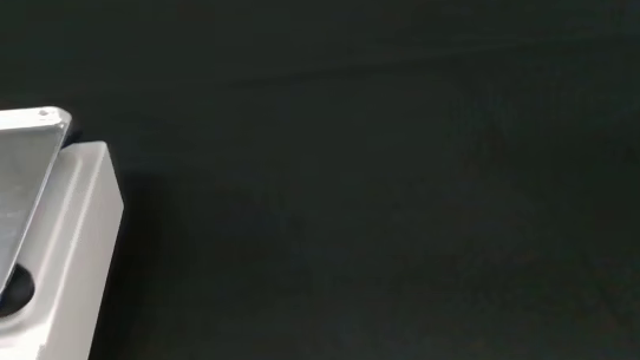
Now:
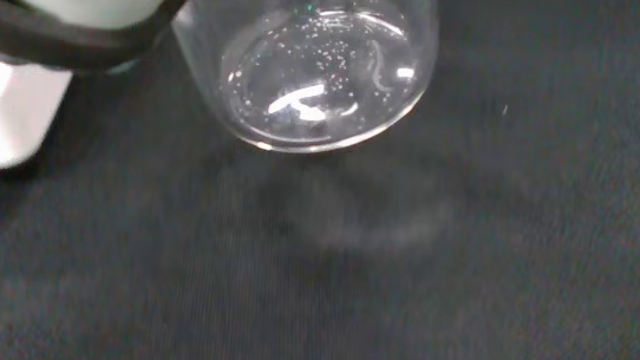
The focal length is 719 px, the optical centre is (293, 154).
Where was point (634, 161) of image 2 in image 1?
out of view
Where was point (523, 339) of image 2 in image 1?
out of view
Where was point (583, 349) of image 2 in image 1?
out of view
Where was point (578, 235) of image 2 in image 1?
out of view
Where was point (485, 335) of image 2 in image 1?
out of view
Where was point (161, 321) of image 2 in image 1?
out of view
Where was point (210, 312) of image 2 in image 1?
out of view
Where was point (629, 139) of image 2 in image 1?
out of view
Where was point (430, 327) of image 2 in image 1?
out of view
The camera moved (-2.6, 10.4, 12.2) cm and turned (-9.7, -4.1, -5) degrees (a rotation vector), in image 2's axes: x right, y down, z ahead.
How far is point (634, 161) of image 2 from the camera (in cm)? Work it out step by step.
In image 1: out of view, so can't triangulate
Depth ≈ 16.2 cm
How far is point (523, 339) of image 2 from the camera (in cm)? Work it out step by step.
In image 1: out of view, so can't triangulate
Depth ≈ 13.1 cm
